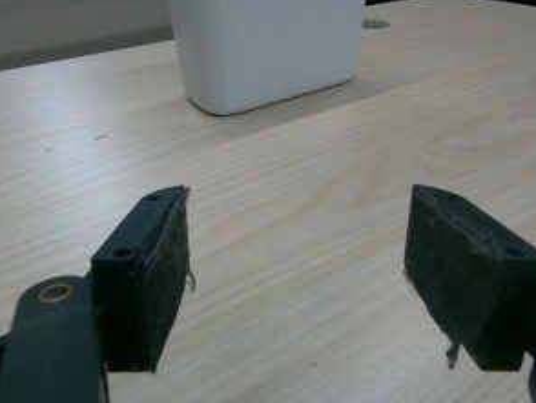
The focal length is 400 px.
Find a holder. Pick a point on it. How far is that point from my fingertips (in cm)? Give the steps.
Where the fingertips would meet: pixel (299, 210), depth ≈ 11.4 cm
Holder: pixel (267, 28), depth ≈ 26.5 cm
Ahead = object depth - fingertip depth = 26.5 - 11.4 = 15.1 cm
Right of the fingertips ≈ -0.9 cm
Down from the fingertips ≈ -11.2 cm
Straight-line distance = √(ahead² + right² + down²) = √(15.1² + (-0.9)² + (-11.2)²) = 18.8 cm
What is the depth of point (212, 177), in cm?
22.8
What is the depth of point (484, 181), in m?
0.219
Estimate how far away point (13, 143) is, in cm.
26.9
